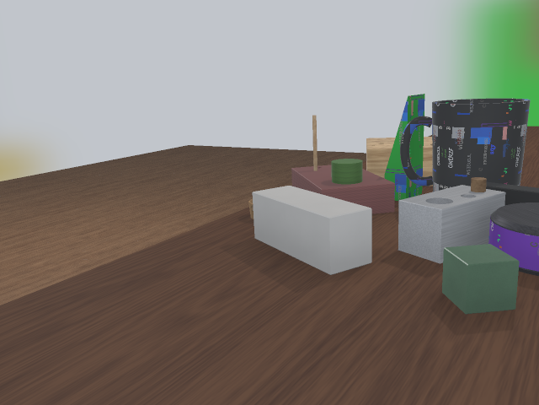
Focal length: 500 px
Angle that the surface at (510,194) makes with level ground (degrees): 89
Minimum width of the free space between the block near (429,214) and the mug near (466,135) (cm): 4.8
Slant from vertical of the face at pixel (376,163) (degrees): 0
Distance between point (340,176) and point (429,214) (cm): 15.8
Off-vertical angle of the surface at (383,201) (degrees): 0
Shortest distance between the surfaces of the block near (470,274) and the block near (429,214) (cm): 5.0
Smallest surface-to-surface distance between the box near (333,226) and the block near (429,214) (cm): 3.8
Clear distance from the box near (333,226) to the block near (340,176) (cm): 4.9
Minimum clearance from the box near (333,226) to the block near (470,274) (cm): 6.8
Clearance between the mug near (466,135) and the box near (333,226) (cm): 15.1
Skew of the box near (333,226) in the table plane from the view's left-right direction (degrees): 59
